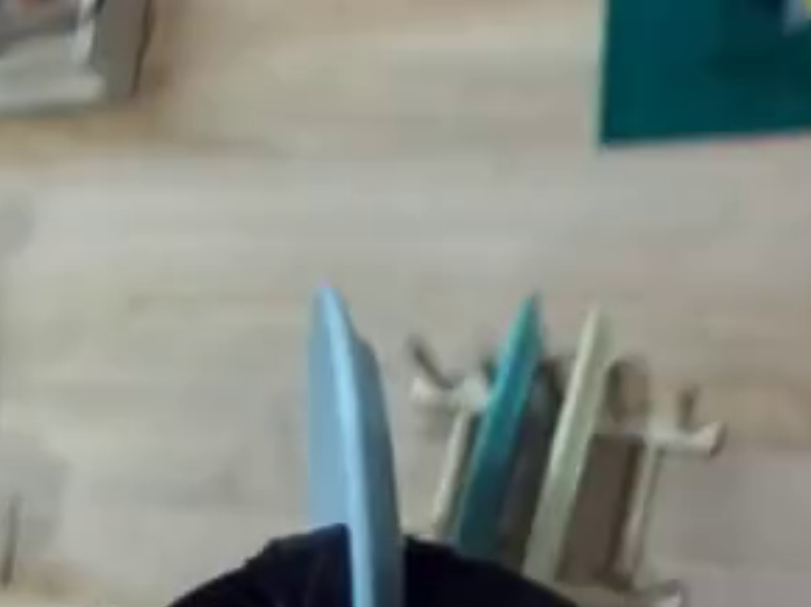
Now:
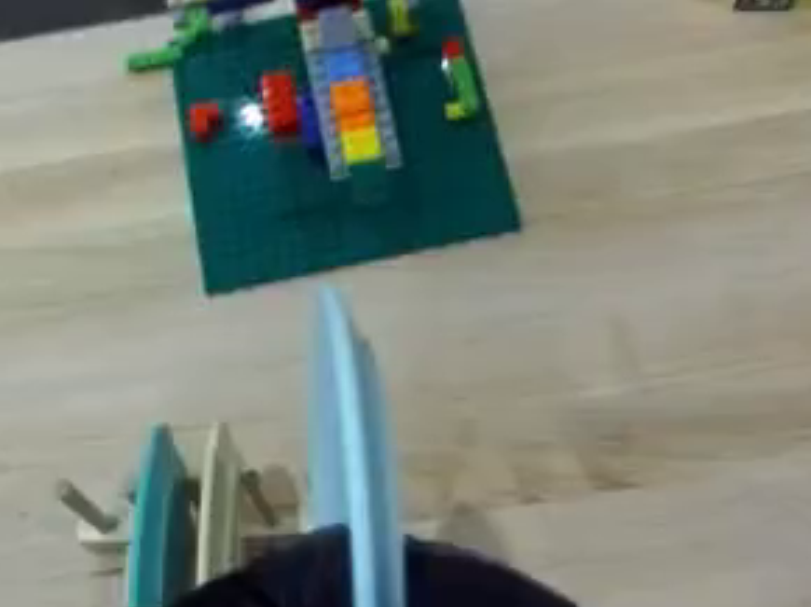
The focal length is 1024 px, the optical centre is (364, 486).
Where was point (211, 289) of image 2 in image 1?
[608, 137]
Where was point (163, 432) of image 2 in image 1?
[534, 301]
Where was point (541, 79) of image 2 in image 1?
out of view
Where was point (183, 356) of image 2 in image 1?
[560, 212]
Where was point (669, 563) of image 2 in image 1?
out of view
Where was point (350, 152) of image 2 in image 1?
out of view
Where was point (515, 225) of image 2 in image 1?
out of view
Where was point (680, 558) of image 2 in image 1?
out of view
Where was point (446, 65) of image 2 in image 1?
out of view
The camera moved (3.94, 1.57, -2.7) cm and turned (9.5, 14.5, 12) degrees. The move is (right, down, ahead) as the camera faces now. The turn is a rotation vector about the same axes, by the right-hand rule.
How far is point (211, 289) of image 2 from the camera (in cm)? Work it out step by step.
Same point in image 1: (608, 137)
Lens distortion: small
Corrected for the turn = (608, 137) rotated by (-9.5, -14.5, -12) degrees = (286, 309)
Disparity in x = 286 - 211 = 75 px
Pixels from centre = 286 - 364 = -78 px
Depth = (focal length × move right - pixels from centre × move ahead) / disparity = (1024 × 3.94 - (-78) × (-2.7)) / 75 = (4034.56 - 210.6) / 75 = 3823.96 / 75 = 51.0 cm
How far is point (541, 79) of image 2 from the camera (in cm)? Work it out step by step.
Same point in image 1: out of view, so can't triangulate
Depth ≈ 53.9 cm
